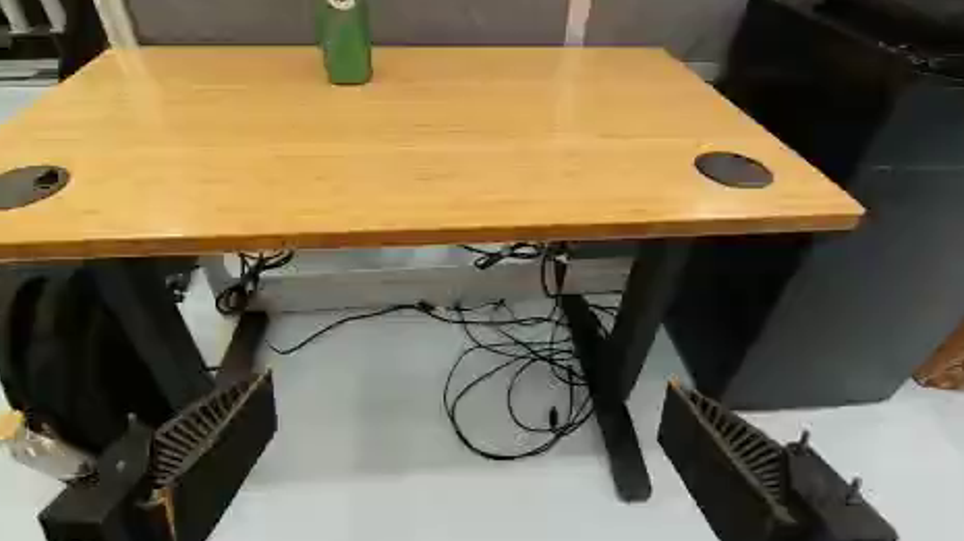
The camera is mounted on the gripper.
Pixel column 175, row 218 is 0.0 centimetres above the table.
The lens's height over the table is 28.4 centimetres.
